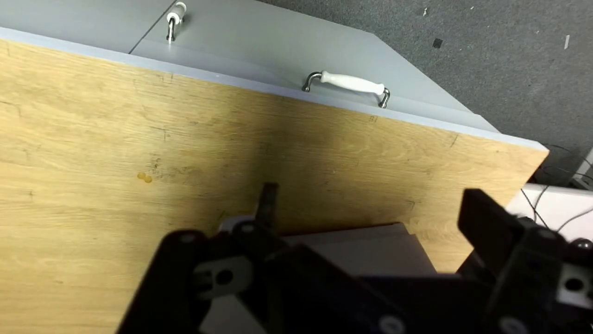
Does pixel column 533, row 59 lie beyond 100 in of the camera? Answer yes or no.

No

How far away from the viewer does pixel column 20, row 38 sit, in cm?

31.6 cm

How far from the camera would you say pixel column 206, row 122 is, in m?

0.390 m

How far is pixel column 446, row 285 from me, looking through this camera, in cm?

9.5 cm

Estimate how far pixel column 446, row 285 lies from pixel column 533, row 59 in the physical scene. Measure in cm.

171.5 cm

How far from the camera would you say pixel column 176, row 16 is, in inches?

15.9 in

